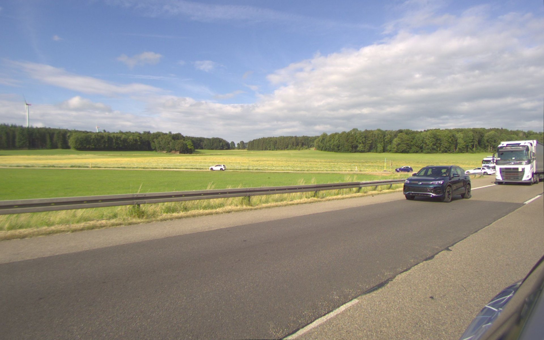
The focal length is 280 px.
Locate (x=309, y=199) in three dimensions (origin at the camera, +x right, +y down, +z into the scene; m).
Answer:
(1.82, 1.40, 12.45)

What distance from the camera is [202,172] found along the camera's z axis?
233 feet

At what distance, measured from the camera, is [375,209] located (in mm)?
10063

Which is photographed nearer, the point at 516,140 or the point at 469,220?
the point at 469,220

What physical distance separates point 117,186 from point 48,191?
8057mm

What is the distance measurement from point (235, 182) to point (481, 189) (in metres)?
31.5

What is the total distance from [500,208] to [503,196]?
581 centimetres

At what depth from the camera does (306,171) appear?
71.3m

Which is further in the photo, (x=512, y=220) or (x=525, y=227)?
(x=512, y=220)

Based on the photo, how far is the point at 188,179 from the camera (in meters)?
49.2

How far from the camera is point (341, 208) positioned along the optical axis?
10506mm

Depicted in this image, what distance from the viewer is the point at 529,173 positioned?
23.8 metres

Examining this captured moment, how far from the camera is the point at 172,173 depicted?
68601 millimetres

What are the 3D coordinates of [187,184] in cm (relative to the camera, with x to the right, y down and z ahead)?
(-1167, 240, 4073)

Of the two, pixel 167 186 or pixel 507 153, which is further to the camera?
pixel 167 186

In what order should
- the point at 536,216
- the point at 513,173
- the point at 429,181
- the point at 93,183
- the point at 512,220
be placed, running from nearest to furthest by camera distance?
the point at 512,220 < the point at 536,216 < the point at 429,181 < the point at 513,173 < the point at 93,183

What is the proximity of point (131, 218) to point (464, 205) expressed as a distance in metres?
12.0

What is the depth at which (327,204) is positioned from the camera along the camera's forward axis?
1136 cm

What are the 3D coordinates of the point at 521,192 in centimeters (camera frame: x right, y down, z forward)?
(1530, 148, 1701)

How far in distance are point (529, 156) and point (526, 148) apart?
0.77 meters

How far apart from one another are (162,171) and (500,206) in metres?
74.1

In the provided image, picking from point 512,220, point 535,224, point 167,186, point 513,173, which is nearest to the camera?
point 535,224

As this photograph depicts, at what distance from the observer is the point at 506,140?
87.9ft
